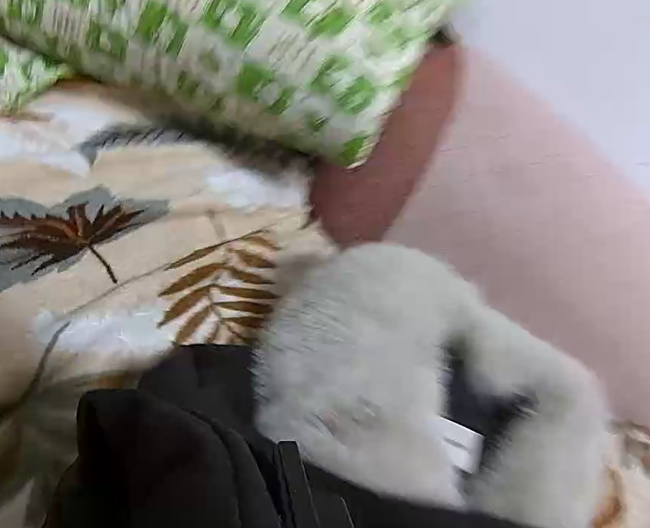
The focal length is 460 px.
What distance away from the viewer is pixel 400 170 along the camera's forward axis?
1.505ft

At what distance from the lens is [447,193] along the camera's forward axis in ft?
1.51

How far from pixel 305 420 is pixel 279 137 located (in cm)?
23.0

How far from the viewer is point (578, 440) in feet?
1.10

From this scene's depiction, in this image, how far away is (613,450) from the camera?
20.63 inches

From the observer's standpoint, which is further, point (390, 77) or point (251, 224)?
point (251, 224)

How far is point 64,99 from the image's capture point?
37.9 centimetres

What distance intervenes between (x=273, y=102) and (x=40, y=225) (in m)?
0.20

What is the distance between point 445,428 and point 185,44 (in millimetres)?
350

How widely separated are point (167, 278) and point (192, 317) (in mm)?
35

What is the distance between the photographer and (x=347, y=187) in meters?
0.48

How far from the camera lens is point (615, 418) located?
0.57 metres

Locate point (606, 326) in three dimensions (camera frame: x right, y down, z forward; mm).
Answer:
(368, 62, 512)

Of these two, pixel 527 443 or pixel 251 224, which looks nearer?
pixel 527 443

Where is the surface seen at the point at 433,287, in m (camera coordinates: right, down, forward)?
(0.079, 0.016, 0.329)

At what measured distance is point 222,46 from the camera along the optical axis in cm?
31.7

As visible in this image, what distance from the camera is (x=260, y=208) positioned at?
16.67 inches

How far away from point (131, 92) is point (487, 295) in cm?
42.5

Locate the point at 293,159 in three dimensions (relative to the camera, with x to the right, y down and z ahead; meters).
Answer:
(-0.032, -0.114, 0.491)

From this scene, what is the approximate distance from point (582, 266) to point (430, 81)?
270 millimetres
